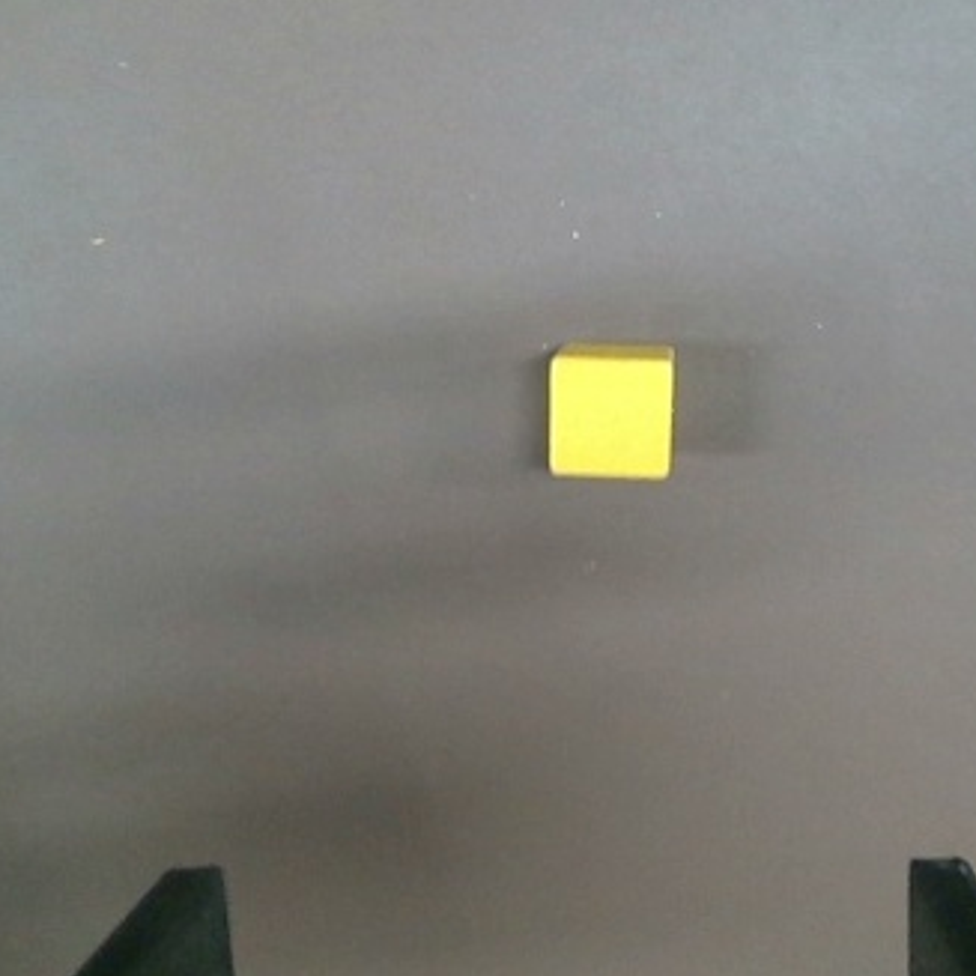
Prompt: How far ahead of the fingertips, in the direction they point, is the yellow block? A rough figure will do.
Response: roughly 32 centimetres

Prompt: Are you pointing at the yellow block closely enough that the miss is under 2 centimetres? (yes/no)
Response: no

